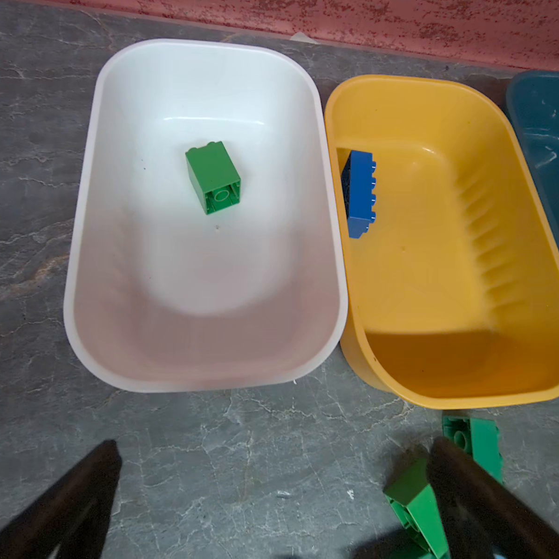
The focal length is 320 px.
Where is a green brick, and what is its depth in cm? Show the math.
Pixel: (210, 166)
Edge pixels: (193, 184), (234, 167)
Size in pixels = sqrt((234 - 193)**2 + (184 - 167)**2) = 44 px
Physical size ~ 3.5 cm
Depth = focal length * physical size / size in pixels = 320 * 3.5 / 44 = 25.5 cm
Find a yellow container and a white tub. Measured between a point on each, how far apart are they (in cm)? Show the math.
Yellow container: at (465, 332), depth ~ 26.7 cm
White tub: at (204, 301), depth ~ 24.7 cm
Offset in the image plane ~ 21.9 cm
Depth offset = 26.7 - 24.7 = 2.0 cm
Straight-line distance = sqrt(offset in the image plane**2 + depth offset**2) = sqrt(21.9**2 + 2.0**2) = 22.0 cm
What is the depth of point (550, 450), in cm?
25.0
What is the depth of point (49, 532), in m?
0.07
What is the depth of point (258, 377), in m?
0.17
